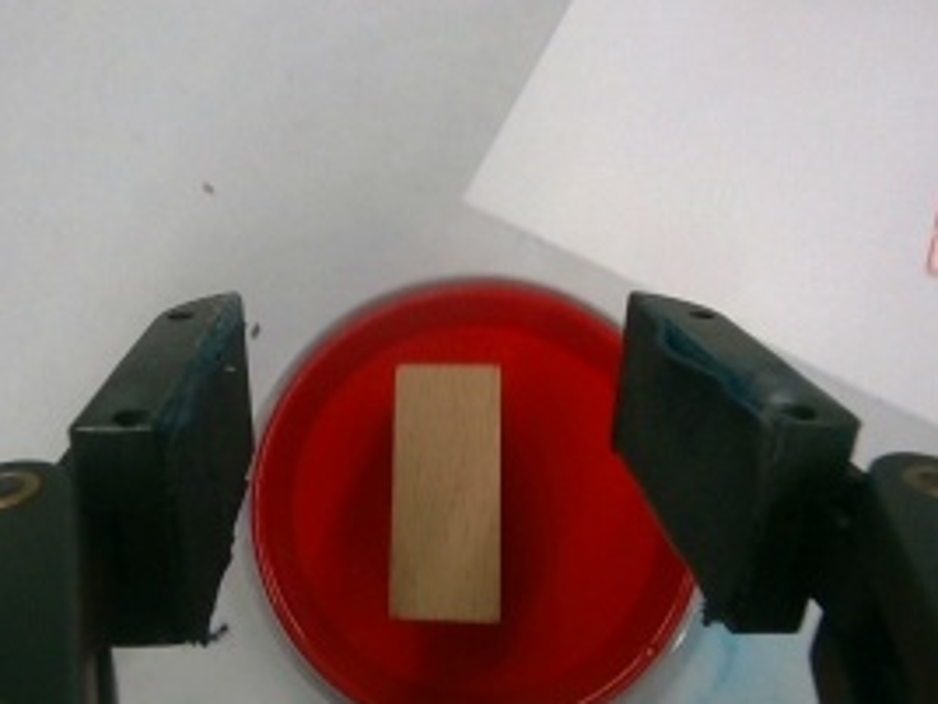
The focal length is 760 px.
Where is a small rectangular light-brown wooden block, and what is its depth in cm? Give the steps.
Location: (442, 495)
Opposite edges: (444, 366), (444, 618)
Span in pixels = 618 - 366 = 252 px
True span ≈ 3.5 cm
Depth = focal length × true span / span in pixels = 760 × 3.5 / 252 = 10.6 cm
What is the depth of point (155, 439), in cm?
7.2
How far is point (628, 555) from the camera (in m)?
0.12
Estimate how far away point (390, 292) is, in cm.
15.0
